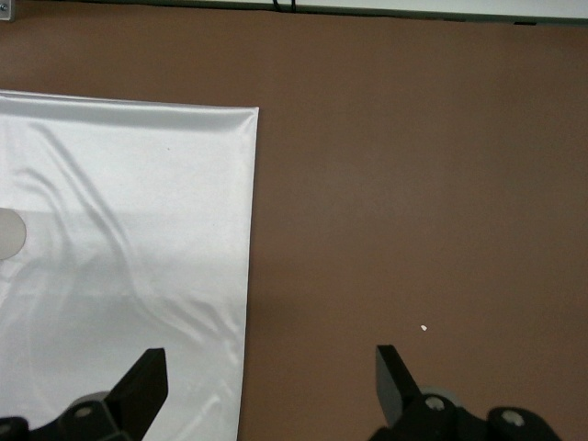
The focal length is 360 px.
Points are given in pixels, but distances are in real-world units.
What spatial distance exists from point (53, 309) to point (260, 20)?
1.981ft

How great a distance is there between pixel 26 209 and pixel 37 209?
19 mm

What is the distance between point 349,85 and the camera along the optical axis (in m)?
0.598

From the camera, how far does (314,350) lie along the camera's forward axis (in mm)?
601

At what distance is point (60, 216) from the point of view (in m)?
0.599

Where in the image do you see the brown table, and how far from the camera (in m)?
[413,184], 0.599 m

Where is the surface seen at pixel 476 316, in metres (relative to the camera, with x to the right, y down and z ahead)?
(0.306, 0.161, 0.600)

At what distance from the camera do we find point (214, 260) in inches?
23.61

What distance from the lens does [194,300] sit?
60.0 centimetres

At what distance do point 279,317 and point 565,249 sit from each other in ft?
1.637

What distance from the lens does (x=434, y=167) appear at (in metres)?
0.598

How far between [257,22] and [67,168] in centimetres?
40.7

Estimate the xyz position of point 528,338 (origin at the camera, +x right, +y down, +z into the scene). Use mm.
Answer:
(396, 199, 599)

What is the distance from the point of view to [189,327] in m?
0.601

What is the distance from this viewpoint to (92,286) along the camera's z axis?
60.0 centimetres
